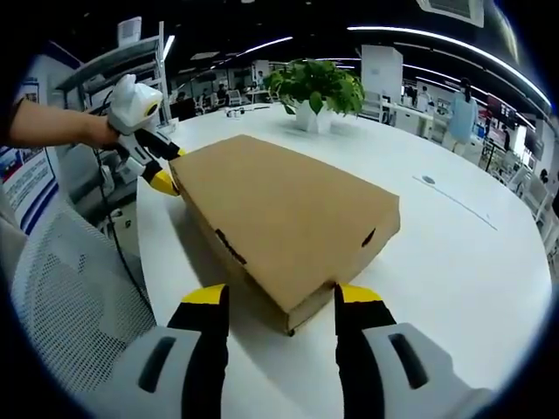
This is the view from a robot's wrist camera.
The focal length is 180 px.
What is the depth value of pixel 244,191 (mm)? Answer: 171 mm
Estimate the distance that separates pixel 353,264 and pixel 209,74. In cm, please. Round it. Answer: 699 cm
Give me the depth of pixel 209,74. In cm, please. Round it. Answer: 479 cm
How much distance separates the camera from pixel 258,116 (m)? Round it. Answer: 0.98 m
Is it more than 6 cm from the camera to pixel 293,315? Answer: yes
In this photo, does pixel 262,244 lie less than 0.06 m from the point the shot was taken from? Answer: no
